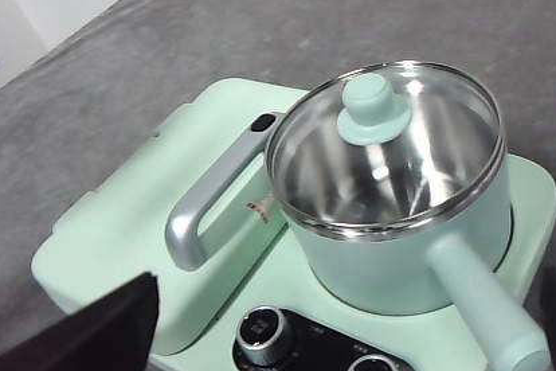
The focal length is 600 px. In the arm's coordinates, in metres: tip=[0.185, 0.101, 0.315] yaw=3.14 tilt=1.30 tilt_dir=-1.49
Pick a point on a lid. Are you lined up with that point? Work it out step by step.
Lid: pixel (380, 139)
Going straight down, the gripper lands: below the image
Offset right in the image ≈ -0.014 m
Offset up in the image ≈ 0.210 m
Image right, in the arm's axes = (cos(yaw), sin(yaw)) = (cos(3.14), sin(3.14)) = (-1.000, 0.002)
Image up, in the arm's axes = (-sin(yaw), cos(yaw)) = (-0.002, -1.000)
Move = offset right · image right + offset up · image up = -0.014 · (-1.000, 0.002) + 0.210 · (-0.002, -1.000) = (0.014, -0.210) m
Goal = tip + move = (0.185, 0.101) + (0.014, -0.210) = (0.199, -0.109) m
Distance to move = √(0.014² + (-0.210)²) = 0.210 m
Lined up (within 0.02 m)? 0.210 ≥ 0.02, so no
